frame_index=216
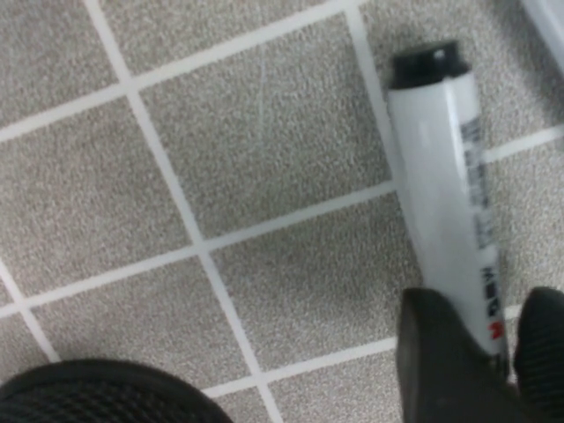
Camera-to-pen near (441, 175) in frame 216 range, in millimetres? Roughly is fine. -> 97
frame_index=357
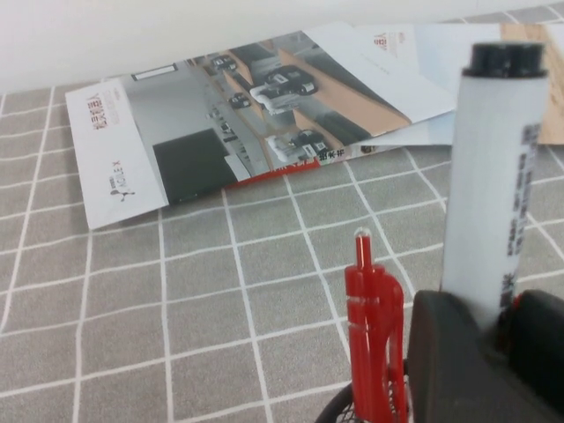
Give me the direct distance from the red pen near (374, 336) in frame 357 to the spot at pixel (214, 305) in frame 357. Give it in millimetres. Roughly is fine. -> 186
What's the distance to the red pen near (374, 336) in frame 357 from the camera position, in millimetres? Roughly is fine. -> 145
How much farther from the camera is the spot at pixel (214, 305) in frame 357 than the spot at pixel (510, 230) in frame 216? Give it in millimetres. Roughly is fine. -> 201
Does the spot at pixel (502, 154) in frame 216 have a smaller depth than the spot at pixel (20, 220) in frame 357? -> Yes.
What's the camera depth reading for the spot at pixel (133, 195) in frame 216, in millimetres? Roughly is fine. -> 120
